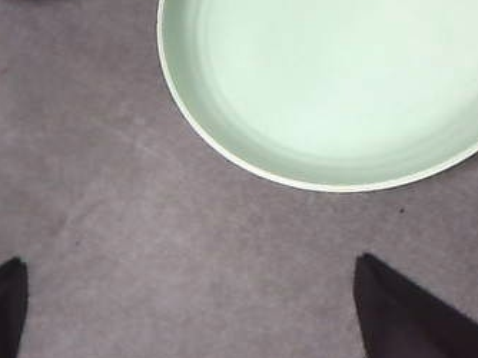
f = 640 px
Given the gripper's current pointing direction, how far ahead of the fingertips is the plate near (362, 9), in mm? Answer: 242 mm
To line the hand up with the plate, how far left or right, and how far up or down, in mm? Answer: 92 mm right, 3 mm up
